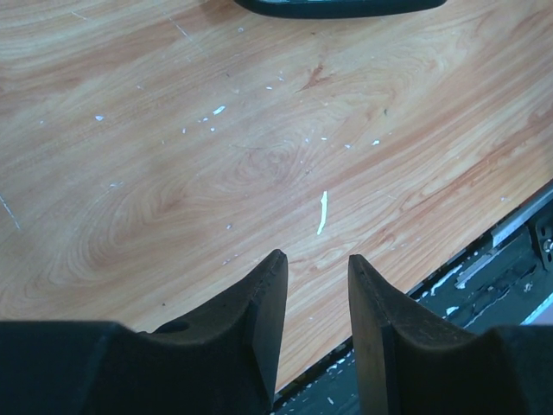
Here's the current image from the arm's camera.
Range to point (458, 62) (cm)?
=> 31.1 cm, roughly.
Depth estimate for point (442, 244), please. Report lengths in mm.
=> Around 336 mm.
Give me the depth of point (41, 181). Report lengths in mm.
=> 226 mm from the camera.
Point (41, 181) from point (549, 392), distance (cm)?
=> That's roughly 25.4 cm.
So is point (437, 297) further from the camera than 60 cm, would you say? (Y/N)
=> N
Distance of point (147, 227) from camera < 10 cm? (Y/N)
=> N
